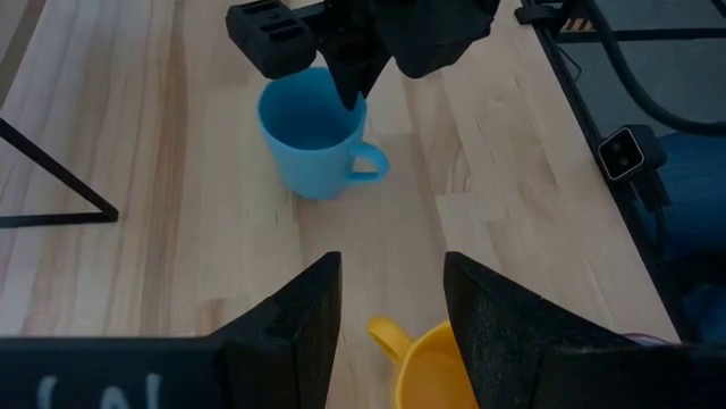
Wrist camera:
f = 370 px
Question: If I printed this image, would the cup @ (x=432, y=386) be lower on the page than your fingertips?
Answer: Yes.

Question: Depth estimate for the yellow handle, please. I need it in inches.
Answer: Roughly 9.5 inches.

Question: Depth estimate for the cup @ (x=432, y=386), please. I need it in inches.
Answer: Roughly 11.7 inches.

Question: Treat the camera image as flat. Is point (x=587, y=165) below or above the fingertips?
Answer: Above.

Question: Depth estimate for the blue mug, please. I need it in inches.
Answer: Roughly 13.8 inches.

